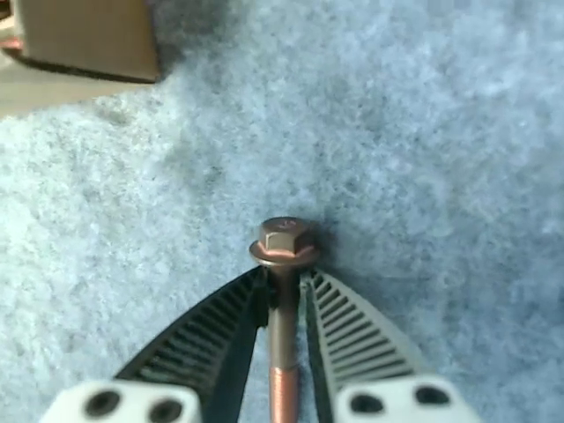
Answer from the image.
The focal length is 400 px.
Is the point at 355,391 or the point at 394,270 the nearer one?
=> The point at 355,391
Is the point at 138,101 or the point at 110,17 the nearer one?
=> The point at 110,17
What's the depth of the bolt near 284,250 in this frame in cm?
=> Around 11.4 centimetres
